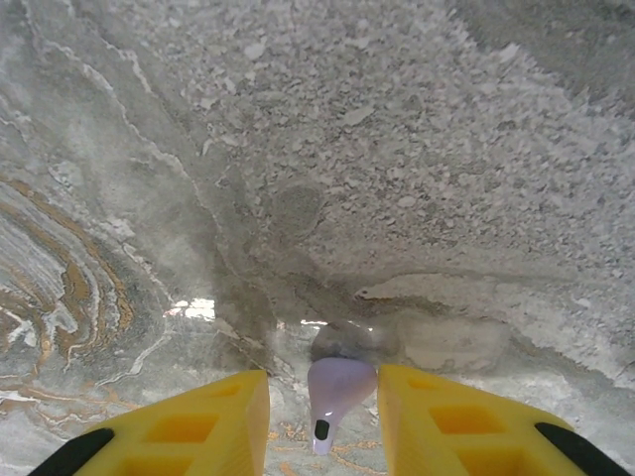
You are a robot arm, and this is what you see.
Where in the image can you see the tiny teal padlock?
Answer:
no tiny teal padlock in this image
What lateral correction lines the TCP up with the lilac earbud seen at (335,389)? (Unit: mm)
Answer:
3mm to the right
